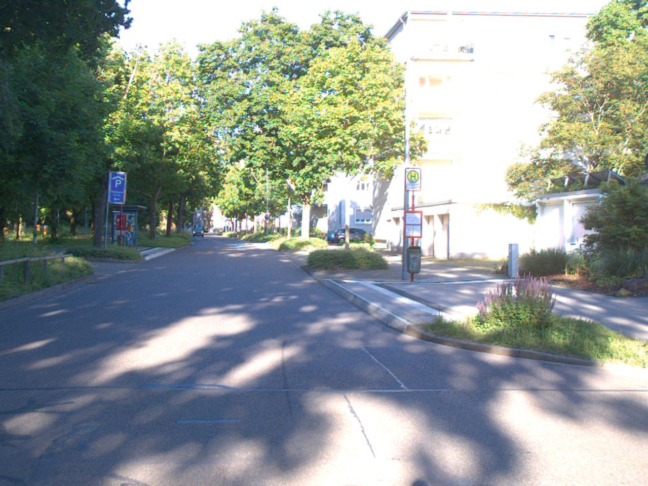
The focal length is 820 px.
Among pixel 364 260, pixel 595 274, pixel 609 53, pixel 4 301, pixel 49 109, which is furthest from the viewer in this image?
pixel 609 53

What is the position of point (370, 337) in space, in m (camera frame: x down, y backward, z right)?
(1.26, -11.45, 0.64)

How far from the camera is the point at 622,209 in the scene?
71.6ft

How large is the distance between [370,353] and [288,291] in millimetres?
9883

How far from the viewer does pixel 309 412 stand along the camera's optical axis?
6.93 meters

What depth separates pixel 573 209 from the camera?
32507 mm

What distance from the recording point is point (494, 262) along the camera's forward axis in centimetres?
3068

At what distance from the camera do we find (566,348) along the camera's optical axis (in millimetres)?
10284

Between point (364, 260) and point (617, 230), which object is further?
point (364, 260)

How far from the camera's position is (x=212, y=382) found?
8125mm

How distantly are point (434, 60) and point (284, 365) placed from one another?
48.3m

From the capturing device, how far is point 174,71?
54.5m

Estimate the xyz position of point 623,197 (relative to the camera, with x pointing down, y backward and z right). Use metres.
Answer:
(-1.12, -21.61, 7.70)

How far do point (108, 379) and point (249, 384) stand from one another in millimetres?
1419

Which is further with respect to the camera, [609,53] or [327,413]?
[609,53]

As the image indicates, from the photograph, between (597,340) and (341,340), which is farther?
(341,340)

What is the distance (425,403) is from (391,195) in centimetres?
5307

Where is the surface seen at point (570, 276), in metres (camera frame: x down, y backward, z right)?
(0.82, -21.39, 6.28)

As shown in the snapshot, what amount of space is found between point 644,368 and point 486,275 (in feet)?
47.2

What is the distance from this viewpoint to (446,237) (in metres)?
37.8

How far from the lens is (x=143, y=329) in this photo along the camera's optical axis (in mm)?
11854

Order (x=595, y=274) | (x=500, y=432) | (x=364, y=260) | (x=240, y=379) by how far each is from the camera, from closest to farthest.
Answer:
(x=500, y=432) < (x=240, y=379) < (x=595, y=274) < (x=364, y=260)

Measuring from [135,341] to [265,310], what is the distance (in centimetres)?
467
